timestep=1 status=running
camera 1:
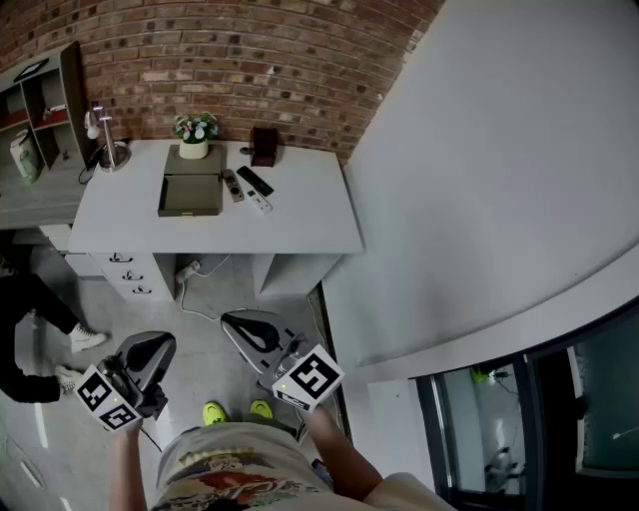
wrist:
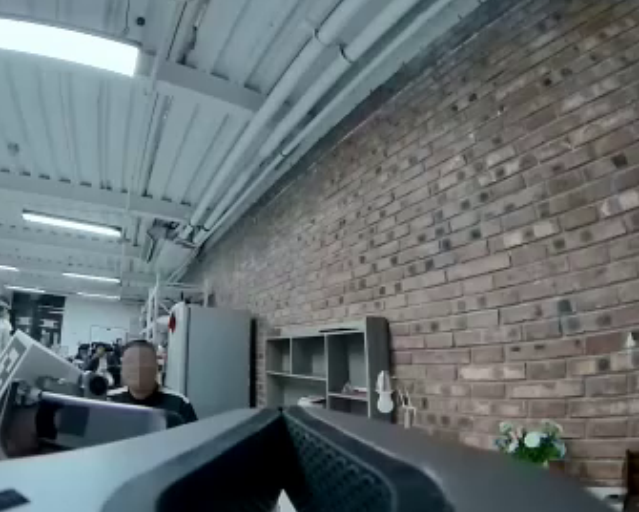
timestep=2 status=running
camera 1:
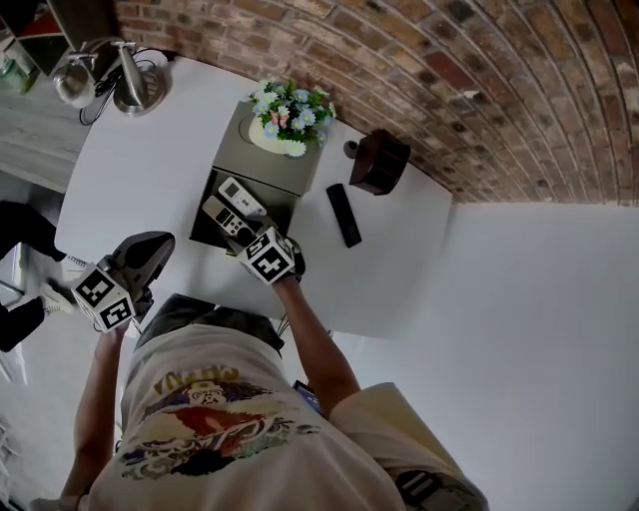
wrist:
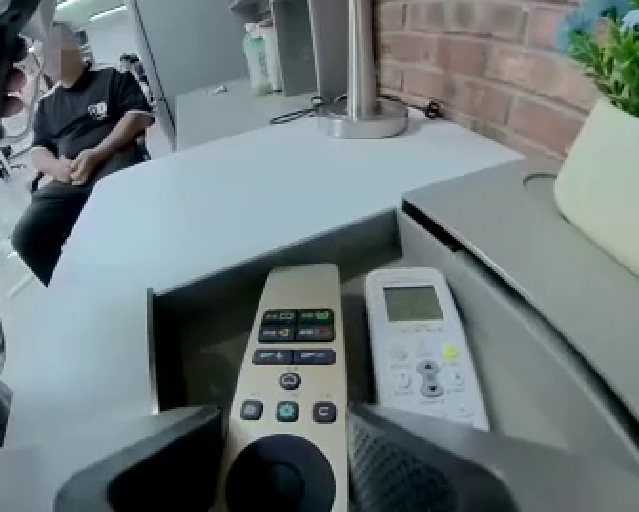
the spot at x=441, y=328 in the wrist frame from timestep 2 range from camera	0.14m
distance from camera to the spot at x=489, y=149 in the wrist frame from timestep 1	0.98m
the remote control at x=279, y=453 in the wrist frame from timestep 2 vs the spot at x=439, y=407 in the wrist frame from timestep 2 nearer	the remote control at x=279, y=453 in the wrist frame from timestep 2
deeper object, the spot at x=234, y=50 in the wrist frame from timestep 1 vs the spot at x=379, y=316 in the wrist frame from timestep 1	the spot at x=234, y=50 in the wrist frame from timestep 1
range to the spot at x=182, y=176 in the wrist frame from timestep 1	2.77m
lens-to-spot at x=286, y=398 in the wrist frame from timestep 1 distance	1.71m
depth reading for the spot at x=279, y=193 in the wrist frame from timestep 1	2.28m
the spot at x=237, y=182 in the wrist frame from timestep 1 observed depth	2.28m
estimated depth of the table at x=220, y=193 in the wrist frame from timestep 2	0.32m
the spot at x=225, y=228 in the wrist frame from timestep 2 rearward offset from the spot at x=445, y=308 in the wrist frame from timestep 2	0.11m
